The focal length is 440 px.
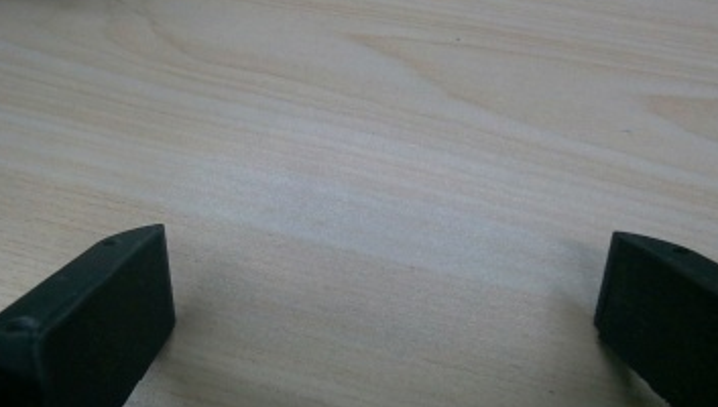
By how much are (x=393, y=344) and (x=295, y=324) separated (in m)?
0.015

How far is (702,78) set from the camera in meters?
0.095

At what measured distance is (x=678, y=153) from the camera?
0.085 m

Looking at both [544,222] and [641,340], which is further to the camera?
[544,222]

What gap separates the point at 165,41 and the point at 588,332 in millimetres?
98

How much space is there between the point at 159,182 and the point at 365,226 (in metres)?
0.037

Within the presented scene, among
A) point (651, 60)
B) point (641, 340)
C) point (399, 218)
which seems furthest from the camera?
point (651, 60)

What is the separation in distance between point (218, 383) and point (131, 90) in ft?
0.199

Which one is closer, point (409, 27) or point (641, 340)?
point (641, 340)

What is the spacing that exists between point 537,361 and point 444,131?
1.69 inches

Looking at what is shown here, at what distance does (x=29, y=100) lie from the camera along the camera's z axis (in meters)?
0.085

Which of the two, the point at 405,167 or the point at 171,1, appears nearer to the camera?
the point at 405,167

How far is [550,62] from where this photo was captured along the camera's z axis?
0.095 m

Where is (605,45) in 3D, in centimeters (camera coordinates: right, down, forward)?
(5.3, -3.4, 9.8)

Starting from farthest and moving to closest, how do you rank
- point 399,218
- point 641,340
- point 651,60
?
1. point 651,60
2. point 399,218
3. point 641,340

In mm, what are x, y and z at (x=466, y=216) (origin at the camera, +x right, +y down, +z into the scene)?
(18, 2, 76)

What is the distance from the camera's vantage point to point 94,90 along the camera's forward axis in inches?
3.41

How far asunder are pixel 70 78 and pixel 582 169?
0.334ft

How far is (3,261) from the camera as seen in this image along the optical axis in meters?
0.068

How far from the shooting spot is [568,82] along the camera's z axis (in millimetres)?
92

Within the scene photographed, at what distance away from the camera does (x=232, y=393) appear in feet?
0.198

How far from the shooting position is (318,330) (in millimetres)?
65

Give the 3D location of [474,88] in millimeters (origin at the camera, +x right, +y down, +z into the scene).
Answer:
(23, -23, 91)
